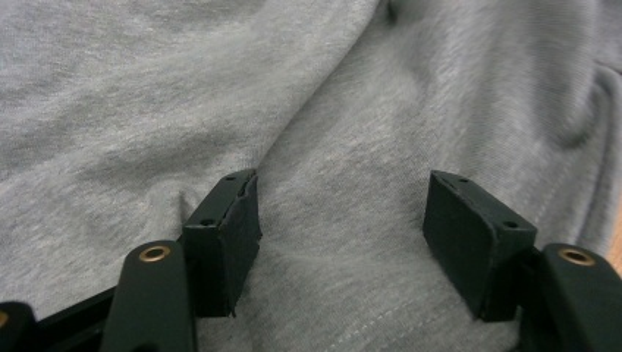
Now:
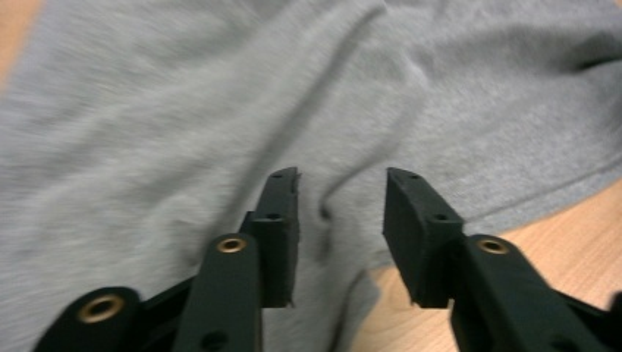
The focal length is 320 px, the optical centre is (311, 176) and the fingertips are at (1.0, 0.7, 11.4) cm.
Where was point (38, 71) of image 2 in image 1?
[6, 31]
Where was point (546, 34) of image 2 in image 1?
out of view
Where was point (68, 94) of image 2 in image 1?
[42, 61]
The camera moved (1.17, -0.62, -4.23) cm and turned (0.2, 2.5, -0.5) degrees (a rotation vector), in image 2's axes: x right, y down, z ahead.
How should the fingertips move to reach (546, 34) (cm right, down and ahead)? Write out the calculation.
In image 1: out of view, so can't triangulate
Depth by eye ≈ 23.0 cm
Right of the camera ≈ 17.1 cm
Down from the camera ≈ -10.3 cm
Offset = (right, down, depth) - fingertips = (17.1, -10.3, 23.0) - (1.0, 0.7, 11.4) = (16.1, -11.0, 11.6) cm
Would closing now pinch that exact spot? no
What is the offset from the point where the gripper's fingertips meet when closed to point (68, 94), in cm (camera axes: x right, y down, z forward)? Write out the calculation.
In image 1: (42, 61)
Lens distortion: small
Without the rotation = (42, 61) rotated by (-0.2, -2.5, 0.5) degrees = (19, 55)
Disparity in x = 19 - 68 = -49 px
Pixels from centre = 19 - 311 = -292 px
Depth = (focal length × move right - pixels from centre × move ahead) / disparity = (320 × 1.17 - (-292) × (-4.23)) / (-49) = (374.4 - 1235.16) / (-49) = -860.76 / (-49) = 17.6 cm
Right of the camera ≈ -13.5 cm
Down from the camera ≈ -4.6 cm
Offset = (right, down, depth) - fingertips = (-13.5, -4.6, 17.6) - (1.0, 0.7, 11.4) = (-14.5, -5.3, 6.2) cm
Would closing now pinch that exact spot? no
